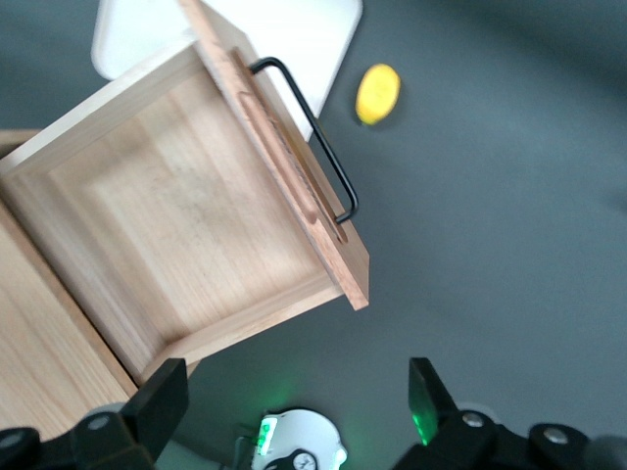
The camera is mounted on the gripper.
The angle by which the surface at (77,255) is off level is 72°.
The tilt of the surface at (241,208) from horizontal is 5°.
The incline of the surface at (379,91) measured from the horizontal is 4°.
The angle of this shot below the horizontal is 70°.
